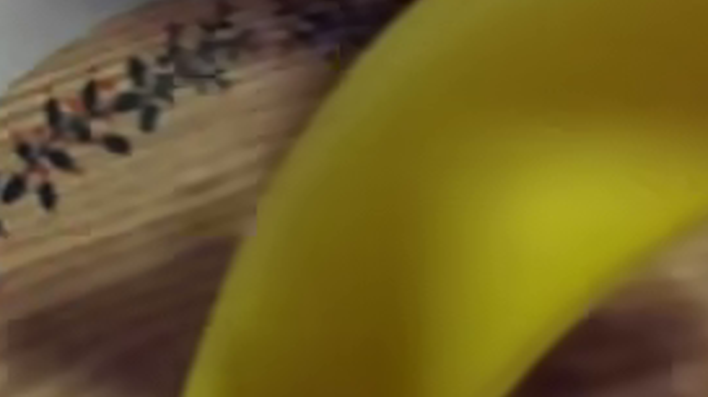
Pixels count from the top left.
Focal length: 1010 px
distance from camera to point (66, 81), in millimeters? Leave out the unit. 250
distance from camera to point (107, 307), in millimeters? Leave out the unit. 252
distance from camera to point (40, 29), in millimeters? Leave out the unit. 261
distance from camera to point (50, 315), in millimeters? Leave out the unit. 252
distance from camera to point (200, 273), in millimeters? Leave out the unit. 251
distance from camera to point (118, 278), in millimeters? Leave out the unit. 252
